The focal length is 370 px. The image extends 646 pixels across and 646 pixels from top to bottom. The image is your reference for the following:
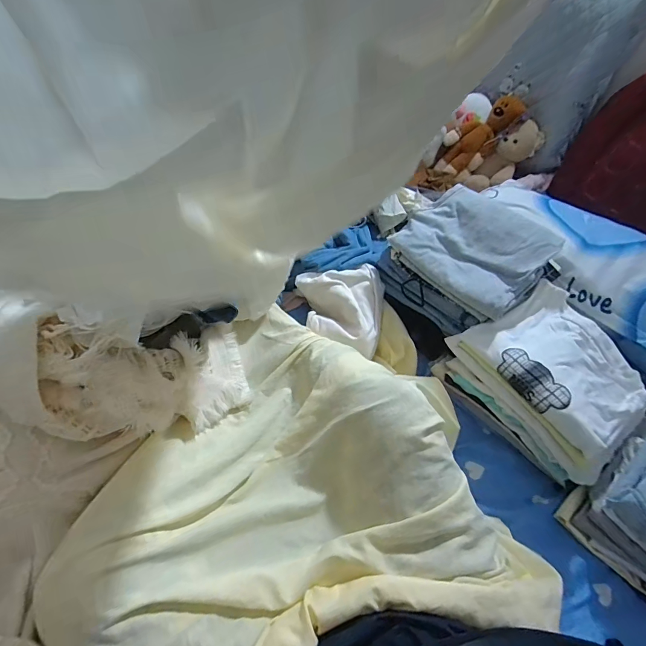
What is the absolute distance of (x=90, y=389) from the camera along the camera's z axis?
17.46 inches

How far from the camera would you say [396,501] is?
0.461m

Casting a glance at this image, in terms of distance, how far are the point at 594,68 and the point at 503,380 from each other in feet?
3.238

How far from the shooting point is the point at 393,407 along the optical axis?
50.3 cm

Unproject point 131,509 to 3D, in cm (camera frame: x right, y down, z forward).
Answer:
(-21.6, 21.1, 41.5)

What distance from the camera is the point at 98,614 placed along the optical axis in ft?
1.107

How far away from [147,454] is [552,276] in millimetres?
793

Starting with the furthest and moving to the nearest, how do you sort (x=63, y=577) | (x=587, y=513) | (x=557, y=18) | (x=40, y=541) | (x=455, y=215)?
(x=557, y=18) → (x=455, y=215) → (x=587, y=513) → (x=40, y=541) → (x=63, y=577)

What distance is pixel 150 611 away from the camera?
0.358 m

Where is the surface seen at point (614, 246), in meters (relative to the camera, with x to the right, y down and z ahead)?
(0.652, -0.171, 0.820)

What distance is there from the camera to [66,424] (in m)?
0.440

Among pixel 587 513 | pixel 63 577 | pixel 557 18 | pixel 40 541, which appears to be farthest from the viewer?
pixel 557 18

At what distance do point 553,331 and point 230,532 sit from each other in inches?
23.24

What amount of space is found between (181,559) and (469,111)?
139.8cm

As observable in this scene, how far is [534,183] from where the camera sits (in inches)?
46.49

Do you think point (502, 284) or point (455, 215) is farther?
point (455, 215)

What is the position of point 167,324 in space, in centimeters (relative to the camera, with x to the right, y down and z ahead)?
(-25.8, 0.3, 60.8)

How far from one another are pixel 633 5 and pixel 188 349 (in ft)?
4.300

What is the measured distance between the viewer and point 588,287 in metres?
0.801

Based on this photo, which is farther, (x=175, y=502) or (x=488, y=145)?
(x=488, y=145)

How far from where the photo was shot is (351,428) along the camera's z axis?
0.526 m

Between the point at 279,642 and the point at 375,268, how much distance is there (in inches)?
24.37

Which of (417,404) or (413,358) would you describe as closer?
(417,404)
